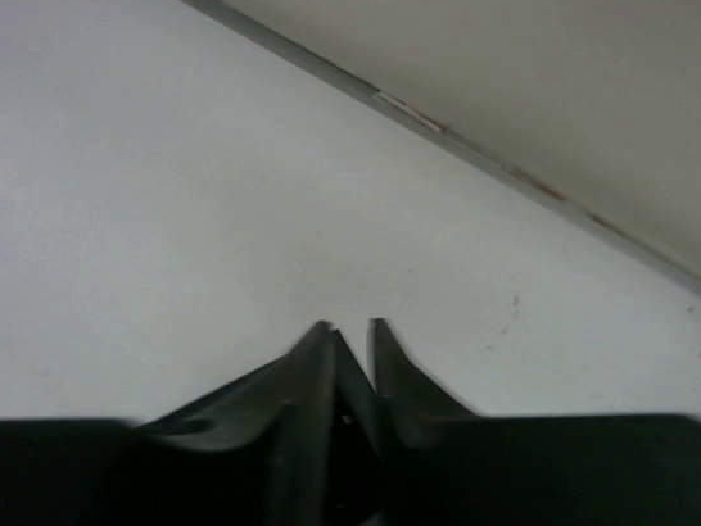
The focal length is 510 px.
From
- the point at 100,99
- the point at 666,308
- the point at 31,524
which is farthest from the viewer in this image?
the point at 100,99

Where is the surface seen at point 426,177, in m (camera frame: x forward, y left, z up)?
(0.486, -0.073, 0.082)

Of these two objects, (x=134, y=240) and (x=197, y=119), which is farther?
(x=197, y=119)

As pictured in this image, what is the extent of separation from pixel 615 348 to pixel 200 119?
0.425 metres

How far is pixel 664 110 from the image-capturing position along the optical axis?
0.405 m

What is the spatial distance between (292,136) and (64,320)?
251 mm

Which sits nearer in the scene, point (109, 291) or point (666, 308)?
point (109, 291)

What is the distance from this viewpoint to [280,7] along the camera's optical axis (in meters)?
0.546

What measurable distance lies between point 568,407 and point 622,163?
0.232 meters

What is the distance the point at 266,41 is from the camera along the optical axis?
555 millimetres

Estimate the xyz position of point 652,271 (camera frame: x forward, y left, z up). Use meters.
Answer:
(0.466, -0.286, -0.008)

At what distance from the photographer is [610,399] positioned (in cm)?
39.4

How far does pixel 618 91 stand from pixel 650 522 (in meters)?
0.466

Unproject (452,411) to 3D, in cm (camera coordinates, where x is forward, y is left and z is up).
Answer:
(8.1, -1.6, -2.4)

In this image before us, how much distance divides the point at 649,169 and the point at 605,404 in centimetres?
21.6

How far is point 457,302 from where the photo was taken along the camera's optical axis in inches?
16.58

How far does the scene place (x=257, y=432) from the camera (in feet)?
0.227

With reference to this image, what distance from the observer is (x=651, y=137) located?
42.6cm

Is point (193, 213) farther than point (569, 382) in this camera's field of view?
Yes

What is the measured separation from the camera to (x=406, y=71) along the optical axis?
517mm

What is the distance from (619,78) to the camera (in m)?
0.407

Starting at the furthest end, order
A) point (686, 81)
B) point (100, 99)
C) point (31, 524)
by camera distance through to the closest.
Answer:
point (100, 99) → point (686, 81) → point (31, 524)

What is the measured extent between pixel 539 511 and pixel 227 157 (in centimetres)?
46.7
